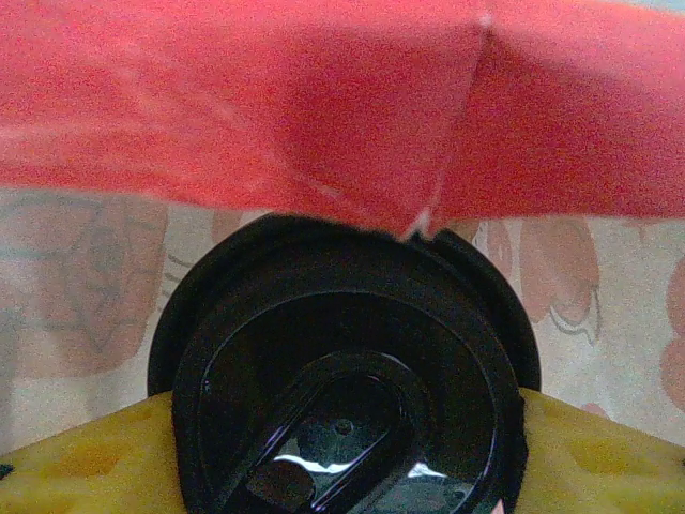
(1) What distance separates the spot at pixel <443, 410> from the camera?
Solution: ~79 millimeters
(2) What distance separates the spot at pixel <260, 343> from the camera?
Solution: ~78 millimeters
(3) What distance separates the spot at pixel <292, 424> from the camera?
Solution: ~78 millimeters
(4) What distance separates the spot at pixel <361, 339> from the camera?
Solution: ~78 millimeters
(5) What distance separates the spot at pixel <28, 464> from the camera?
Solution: ~64 millimeters
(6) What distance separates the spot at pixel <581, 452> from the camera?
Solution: ~65 millimeters
